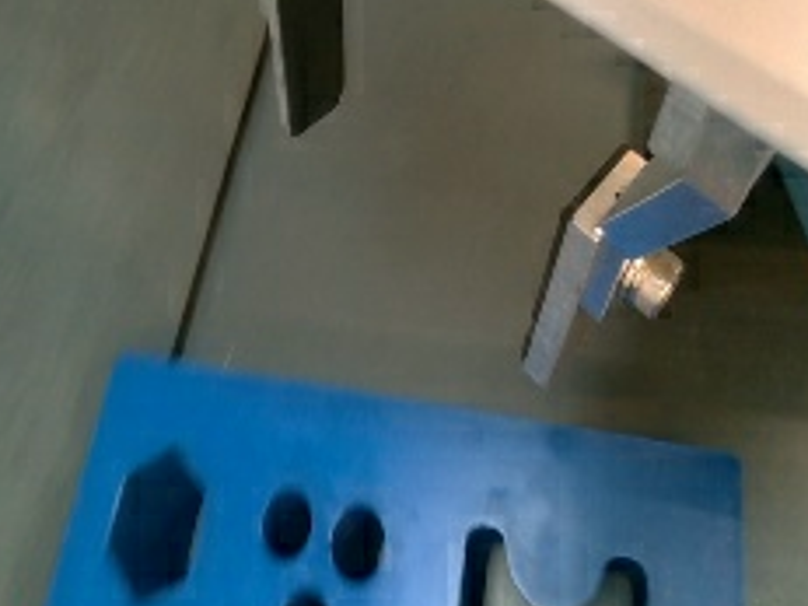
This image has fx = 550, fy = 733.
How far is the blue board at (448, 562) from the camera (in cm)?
18.7
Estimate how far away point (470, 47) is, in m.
0.283
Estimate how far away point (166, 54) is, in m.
0.294
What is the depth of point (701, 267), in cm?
21.5
